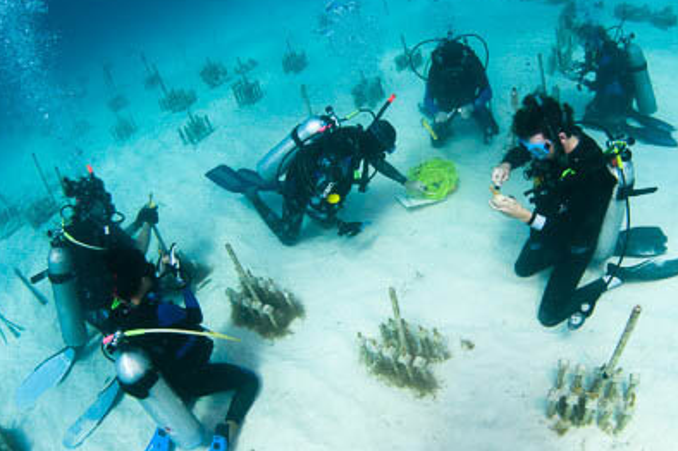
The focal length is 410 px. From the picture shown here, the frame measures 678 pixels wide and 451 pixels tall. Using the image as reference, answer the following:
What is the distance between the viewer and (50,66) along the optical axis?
110 feet

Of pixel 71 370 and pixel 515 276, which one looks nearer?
pixel 515 276

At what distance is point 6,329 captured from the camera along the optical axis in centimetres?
805

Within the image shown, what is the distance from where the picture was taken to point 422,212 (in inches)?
252

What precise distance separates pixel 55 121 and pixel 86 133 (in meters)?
5.01

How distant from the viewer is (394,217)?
649cm

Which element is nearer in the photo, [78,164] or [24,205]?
[24,205]

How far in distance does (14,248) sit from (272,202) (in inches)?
261

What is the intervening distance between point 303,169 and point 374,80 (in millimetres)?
6230

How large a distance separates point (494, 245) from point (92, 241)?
5141mm

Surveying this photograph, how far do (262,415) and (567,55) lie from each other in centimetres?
996

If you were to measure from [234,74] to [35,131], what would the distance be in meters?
14.6

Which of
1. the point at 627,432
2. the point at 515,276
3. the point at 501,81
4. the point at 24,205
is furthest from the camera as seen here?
the point at 24,205

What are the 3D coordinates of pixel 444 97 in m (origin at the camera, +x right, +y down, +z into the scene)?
(1.79, -2.12, 6.52)

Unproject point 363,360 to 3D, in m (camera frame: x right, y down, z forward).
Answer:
(0.32, 1.51, 4.62)

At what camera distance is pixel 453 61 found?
6404 mm

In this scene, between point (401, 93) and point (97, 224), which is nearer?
point (97, 224)

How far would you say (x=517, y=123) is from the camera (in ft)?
12.2

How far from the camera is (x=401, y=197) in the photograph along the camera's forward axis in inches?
267

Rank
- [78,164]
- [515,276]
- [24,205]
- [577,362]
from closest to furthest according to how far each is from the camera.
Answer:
1. [577,362]
2. [515,276]
3. [24,205]
4. [78,164]

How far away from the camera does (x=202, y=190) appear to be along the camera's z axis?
29.0ft

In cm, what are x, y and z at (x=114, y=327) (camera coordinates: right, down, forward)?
(-177, 83, 366)

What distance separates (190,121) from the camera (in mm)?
11059
